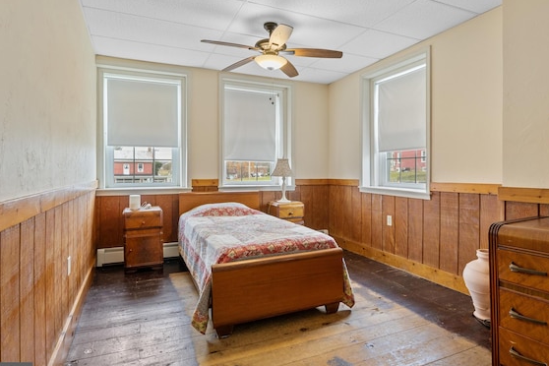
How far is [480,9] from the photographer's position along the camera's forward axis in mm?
2625

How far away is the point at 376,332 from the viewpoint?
2.26 meters

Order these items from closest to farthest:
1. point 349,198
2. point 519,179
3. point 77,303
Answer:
point 519,179 → point 77,303 → point 349,198

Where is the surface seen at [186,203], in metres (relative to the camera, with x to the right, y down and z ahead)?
(-1.16, 0.26, 4.15)

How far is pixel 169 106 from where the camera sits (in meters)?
4.23

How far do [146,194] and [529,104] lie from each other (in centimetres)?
398

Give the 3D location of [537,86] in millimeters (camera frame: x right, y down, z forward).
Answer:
(1662, -612, 1934)

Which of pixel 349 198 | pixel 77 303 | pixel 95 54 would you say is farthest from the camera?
pixel 349 198

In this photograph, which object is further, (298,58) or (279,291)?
(298,58)

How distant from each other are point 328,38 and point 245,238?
226 cm

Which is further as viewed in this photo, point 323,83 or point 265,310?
point 323,83

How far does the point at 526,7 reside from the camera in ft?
6.44

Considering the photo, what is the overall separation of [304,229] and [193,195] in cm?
185

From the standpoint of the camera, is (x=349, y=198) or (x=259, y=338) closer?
(x=259, y=338)

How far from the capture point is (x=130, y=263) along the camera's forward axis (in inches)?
142

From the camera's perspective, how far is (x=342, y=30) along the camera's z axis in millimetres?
3103

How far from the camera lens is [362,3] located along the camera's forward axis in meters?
2.57

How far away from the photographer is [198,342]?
217 centimetres

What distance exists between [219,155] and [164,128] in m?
0.81

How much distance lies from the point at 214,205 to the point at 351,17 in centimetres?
258

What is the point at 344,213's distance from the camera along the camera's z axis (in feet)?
15.4

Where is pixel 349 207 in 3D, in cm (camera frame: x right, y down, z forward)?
(111, 35, 459)

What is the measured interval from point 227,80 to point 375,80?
80.7 inches
